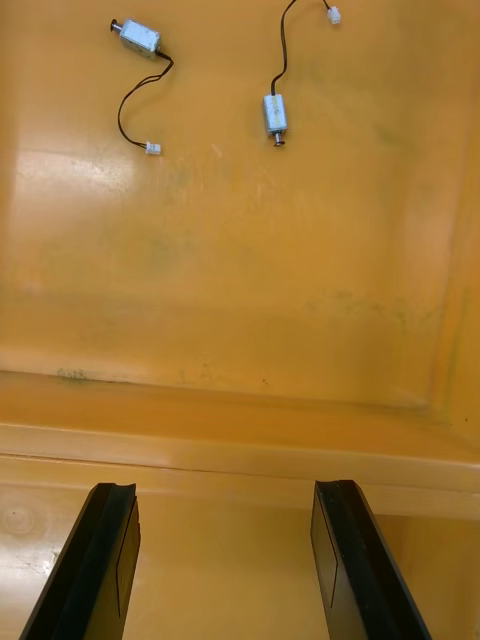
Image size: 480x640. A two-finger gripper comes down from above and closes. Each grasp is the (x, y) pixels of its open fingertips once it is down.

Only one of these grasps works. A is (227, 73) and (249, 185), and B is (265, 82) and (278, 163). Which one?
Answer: B

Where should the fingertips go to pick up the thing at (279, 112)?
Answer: [[246, 127], [301, 118]]

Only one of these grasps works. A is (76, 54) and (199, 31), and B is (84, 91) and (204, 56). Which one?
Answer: A

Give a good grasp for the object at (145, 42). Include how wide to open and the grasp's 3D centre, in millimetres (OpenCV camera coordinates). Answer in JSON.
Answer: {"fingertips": [[125, 68], [146, 12]], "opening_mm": 34, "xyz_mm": [-54, -155, 223]}

